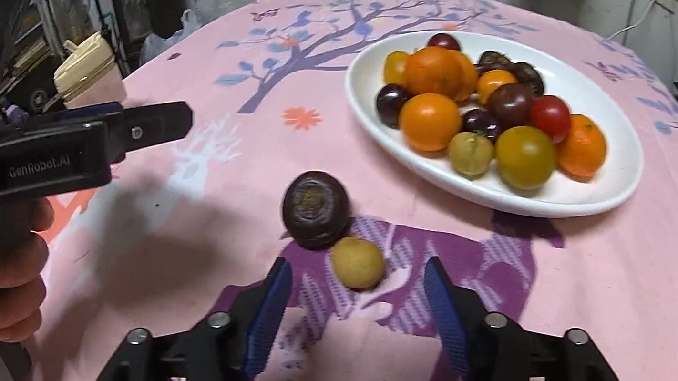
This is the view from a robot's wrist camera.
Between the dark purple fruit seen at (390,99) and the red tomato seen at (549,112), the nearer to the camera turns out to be the red tomato.
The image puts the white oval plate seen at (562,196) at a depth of 15.6 cm.
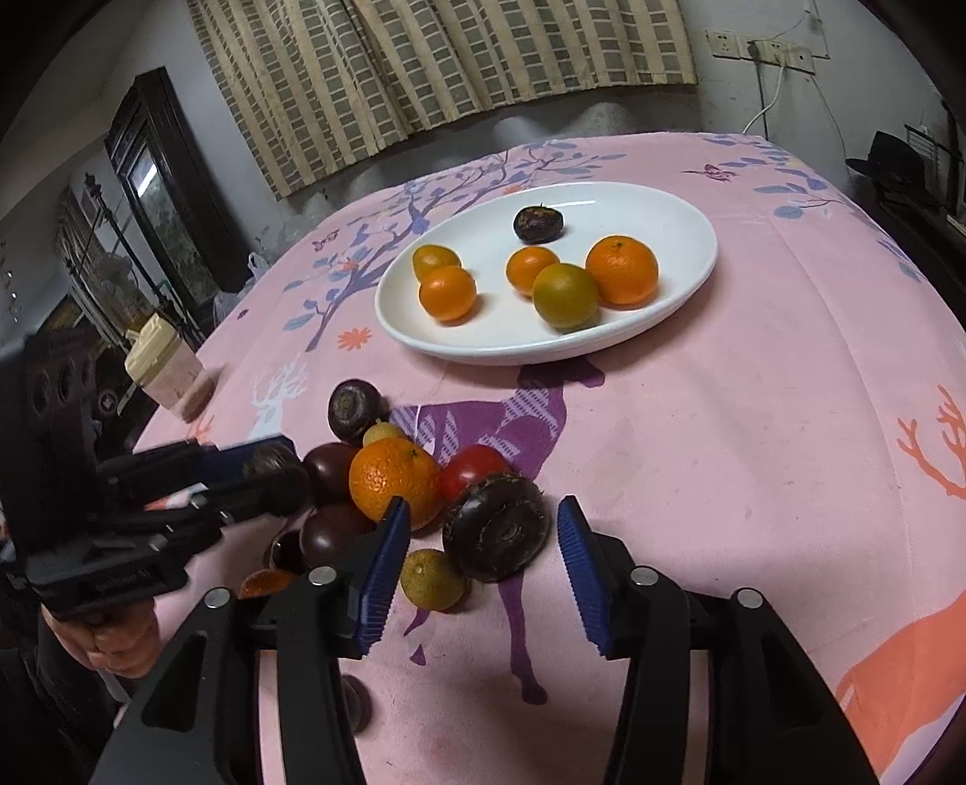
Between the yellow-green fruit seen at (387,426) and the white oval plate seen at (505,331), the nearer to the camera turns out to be the yellow-green fruit.
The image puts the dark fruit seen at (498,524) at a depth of 12.2 cm.
